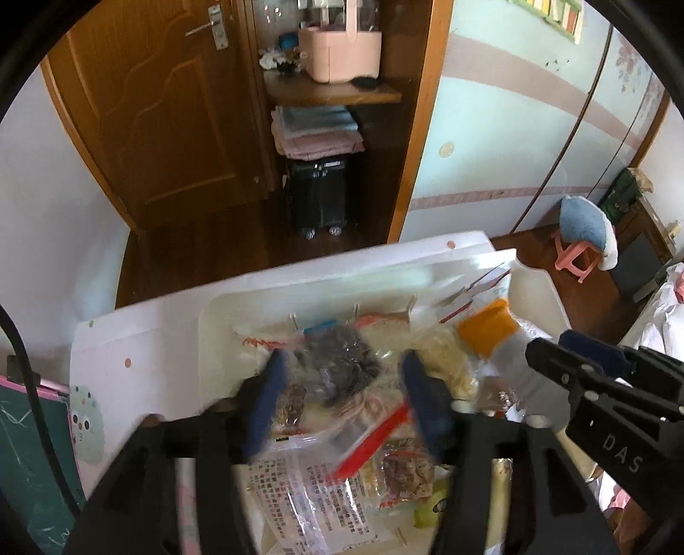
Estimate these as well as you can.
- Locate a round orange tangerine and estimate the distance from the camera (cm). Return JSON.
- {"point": null, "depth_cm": null}
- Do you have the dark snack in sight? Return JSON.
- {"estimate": true}
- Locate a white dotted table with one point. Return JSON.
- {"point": [128, 342]}
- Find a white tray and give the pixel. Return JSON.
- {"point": [214, 325]}
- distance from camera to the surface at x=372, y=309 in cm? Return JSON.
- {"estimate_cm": 25.2}
